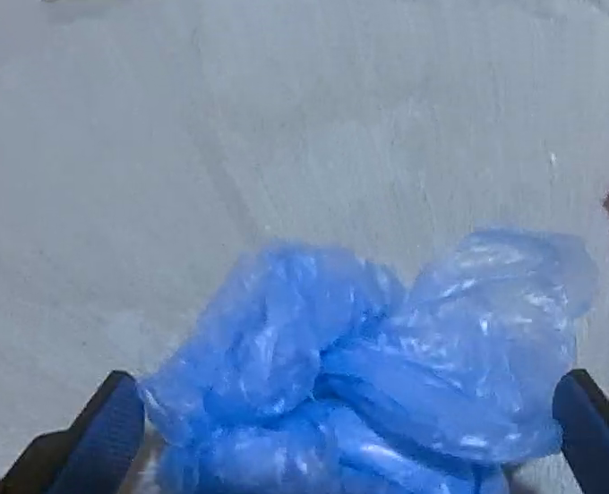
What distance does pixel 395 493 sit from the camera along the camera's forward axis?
9.4cm

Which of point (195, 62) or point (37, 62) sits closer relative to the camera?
point (195, 62)

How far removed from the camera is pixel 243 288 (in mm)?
123

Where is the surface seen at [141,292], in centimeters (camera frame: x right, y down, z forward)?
(-5.4, 1.5, 17.7)

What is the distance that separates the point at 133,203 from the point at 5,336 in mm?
72

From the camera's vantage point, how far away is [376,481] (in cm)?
9.6

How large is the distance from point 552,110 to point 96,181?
203 millimetres

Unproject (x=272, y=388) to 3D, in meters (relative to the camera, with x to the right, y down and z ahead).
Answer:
(-0.006, 0.028, 0.105)

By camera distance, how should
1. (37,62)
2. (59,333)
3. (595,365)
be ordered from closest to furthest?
(595,365) → (59,333) → (37,62)

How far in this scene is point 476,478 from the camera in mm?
101

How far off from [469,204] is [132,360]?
0.13m

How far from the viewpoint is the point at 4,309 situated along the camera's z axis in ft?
0.57

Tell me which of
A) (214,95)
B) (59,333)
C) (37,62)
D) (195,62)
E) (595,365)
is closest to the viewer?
(595,365)

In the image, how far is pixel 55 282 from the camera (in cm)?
18.2

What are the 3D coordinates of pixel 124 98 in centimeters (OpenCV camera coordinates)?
(-9.2, -7.4, 26.3)

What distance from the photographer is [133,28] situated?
12.74 inches

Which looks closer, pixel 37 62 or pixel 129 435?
pixel 129 435

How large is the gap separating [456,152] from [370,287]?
0.11m

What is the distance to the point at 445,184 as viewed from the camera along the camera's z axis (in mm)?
200

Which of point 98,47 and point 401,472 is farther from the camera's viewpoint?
point 98,47

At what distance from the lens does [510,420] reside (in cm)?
10.3

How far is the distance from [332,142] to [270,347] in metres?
0.13

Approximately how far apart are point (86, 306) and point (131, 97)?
0.13 meters
